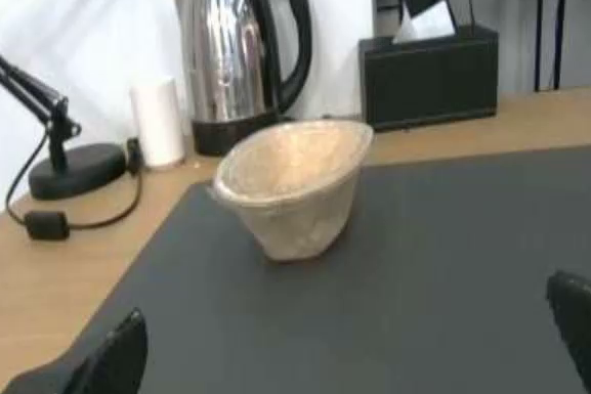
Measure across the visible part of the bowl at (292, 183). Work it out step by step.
Physical size ≈ 13.1 cm
Edge pixels: (222, 162), (352, 201)
Size in the image = √((352 − 222)² + (201 − 162)²) = 136 px
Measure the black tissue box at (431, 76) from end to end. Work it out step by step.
Physical size ≈ 20.6 cm
Edge pixels: (360, 86), (497, 68)
Size in the image = √((497 − 360)² + (86 − 68)²) = 138 px
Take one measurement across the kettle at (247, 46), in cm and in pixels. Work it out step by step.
Physical size ≈ 20.0 cm
Edge pixels: (182, 46), (311, 46)
Size in the image = 311 − 182 = 129 px
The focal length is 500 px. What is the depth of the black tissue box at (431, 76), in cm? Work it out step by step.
Distance = focal length × physical size ÷ size in the image = 500 × 20.6 ÷ 138 = 74.6 cm
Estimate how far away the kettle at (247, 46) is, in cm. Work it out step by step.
Distance = focal length × physical size ÷ size in the image = 500 × 20.0 ÷ 129 = 77.5 cm
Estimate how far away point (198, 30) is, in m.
0.739
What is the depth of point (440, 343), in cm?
34.0
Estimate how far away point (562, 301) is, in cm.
11.9
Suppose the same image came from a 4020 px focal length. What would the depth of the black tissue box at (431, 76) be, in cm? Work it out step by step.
Distance = focal length × physical size ÷ size in the image = 4020 × 20.6 ÷ 138 = 600.1 cm
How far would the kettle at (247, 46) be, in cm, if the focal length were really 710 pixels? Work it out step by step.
Distance = focal length × physical size ÷ size in the image = 710 × 20.0 ÷ 129 = 110.1 cm
